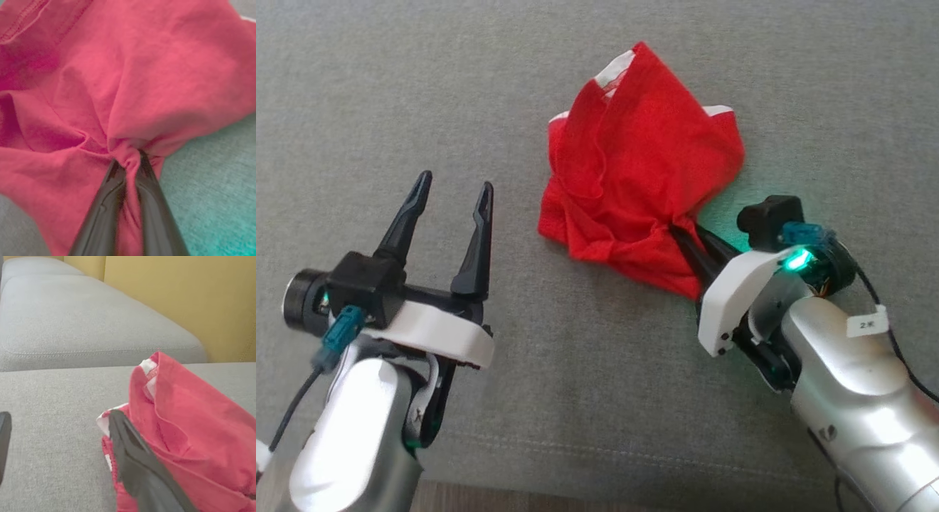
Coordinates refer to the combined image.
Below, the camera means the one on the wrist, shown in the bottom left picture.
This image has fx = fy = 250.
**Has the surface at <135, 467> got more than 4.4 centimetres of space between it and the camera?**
yes

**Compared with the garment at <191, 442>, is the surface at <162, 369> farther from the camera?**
yes

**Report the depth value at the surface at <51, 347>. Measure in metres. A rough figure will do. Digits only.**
0.56

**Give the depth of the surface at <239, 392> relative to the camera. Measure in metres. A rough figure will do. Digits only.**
0.40

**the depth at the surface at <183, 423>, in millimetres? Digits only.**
236

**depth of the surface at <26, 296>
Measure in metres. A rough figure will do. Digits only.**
0.87

